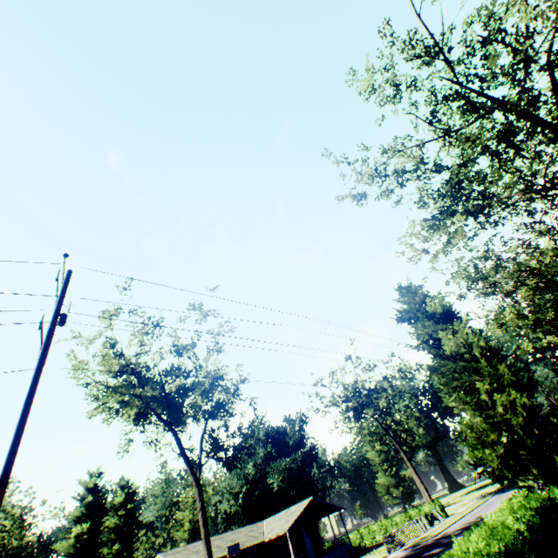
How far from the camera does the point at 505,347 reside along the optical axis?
75.5 meters

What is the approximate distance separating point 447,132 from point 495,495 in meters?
46.1

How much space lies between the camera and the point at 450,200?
16016 mm

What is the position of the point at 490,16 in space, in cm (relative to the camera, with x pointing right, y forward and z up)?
(959, 1265, 1192)

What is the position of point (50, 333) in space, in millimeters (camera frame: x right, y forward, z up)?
(-6415, 7820, -1527)

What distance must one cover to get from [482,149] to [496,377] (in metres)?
13.6

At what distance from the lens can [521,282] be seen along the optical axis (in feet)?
135

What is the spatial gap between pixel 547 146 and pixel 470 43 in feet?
27.2

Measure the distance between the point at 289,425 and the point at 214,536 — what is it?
29050mm

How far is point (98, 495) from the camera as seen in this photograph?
2062 inches

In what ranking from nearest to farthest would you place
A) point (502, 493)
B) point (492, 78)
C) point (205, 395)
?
point (492, 78) → point (205, 395) → point (502, 493)

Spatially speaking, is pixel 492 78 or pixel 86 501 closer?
pixel 492 78

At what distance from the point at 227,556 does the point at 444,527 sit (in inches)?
917

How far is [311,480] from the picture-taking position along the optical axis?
1998 inches

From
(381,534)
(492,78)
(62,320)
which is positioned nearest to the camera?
(62,320)

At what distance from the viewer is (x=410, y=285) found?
2364 centimetres

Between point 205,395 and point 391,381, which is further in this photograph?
point 391,381

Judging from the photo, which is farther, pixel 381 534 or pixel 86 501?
pixel 86 501

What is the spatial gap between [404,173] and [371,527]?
46.6 m

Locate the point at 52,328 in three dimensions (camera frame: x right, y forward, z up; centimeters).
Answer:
(-646, 796, -141)

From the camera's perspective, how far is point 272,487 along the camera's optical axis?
50.8 m

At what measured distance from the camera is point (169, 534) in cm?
7819

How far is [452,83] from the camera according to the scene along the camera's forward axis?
1409cm
